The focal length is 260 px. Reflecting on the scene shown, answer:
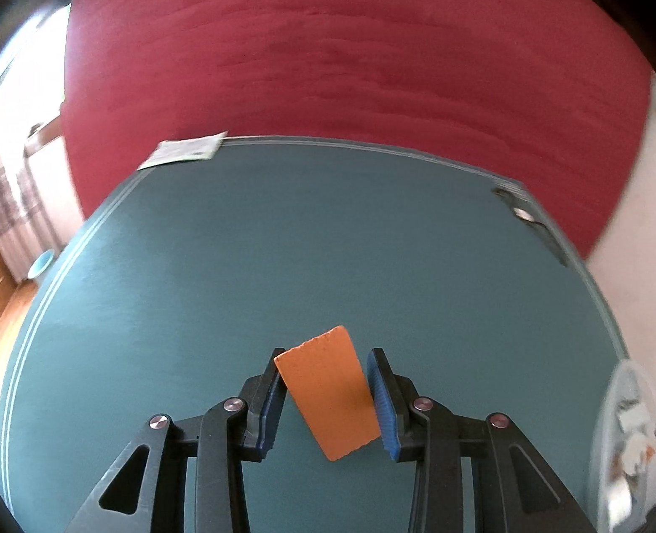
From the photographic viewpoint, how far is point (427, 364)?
0.543ft

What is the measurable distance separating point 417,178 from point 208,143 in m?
0.36

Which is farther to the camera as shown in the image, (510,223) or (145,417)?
(510,223)

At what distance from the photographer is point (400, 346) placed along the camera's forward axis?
175 mm

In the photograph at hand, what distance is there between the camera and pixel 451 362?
0.17m

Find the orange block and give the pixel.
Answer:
(330, 395)

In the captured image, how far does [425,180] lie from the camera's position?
1.191 ft

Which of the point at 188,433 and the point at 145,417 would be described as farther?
the point at 145,417

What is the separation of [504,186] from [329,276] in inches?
17.41

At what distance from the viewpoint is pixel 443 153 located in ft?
1.51

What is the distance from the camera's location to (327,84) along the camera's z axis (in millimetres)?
387

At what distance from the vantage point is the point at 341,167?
35.9 centimetres

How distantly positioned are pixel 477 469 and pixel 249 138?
1.728 ft

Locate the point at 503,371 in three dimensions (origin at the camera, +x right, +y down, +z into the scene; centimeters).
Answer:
(14.2, 8.2, 16.1)

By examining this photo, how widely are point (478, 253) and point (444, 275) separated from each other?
7.1 centimetres

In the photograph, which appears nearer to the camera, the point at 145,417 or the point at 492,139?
the point at 145,417

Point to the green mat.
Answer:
(287, 253)

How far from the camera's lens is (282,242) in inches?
9.39

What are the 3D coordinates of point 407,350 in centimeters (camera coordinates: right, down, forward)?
(5.7, 6.0, 17.2)
